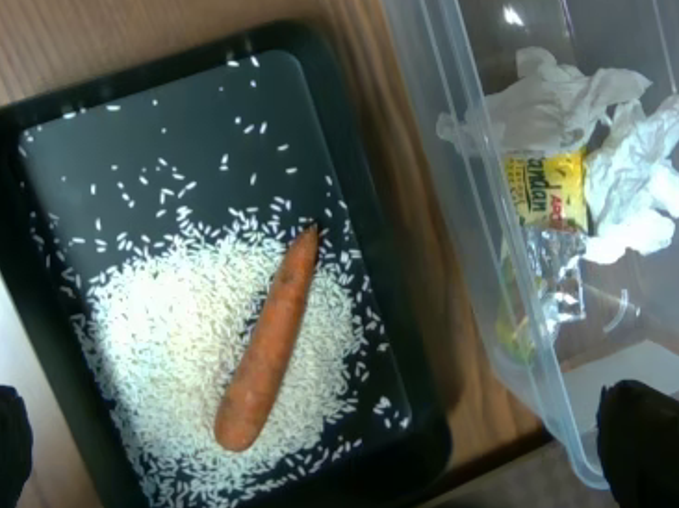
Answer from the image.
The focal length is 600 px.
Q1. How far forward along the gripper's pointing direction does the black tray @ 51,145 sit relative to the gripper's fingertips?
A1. 22.7 centimeters

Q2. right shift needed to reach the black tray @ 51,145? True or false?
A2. false

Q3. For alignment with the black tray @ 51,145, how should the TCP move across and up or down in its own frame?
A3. left by 13.6 centimeters, down by 4.0 centimeters

